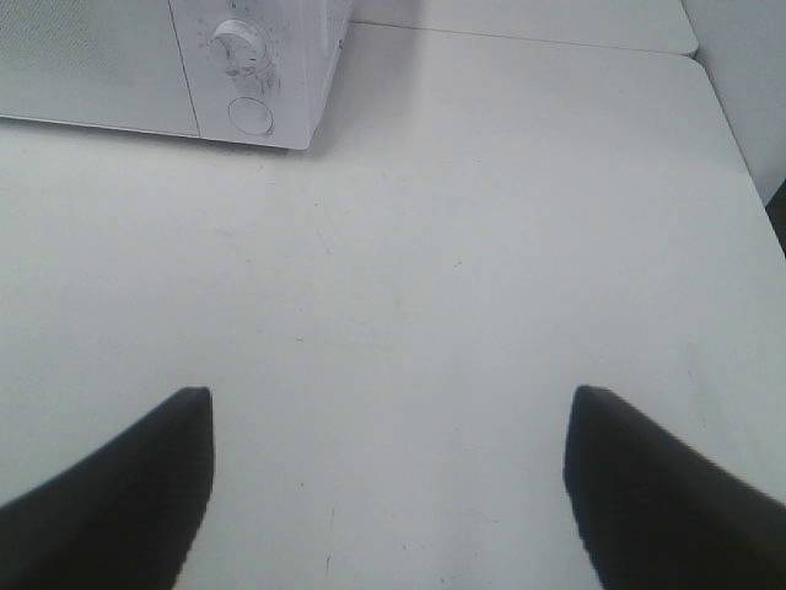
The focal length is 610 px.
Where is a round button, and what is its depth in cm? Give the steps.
Position in the image: (249, 116)
Edge pixels: (229, 116), (272, 116)
Apparent span = 272 - 229 = 43 px
True span ≈ 3.5 cm
Distance = focal length × true span / apparent span = 610 × 3.5 / 43 = 49.7 cm
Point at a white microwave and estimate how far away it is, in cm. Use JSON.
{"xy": [227, 70], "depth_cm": 44.4}
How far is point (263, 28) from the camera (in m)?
0.43
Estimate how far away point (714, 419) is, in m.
0.40
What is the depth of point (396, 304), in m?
0.44
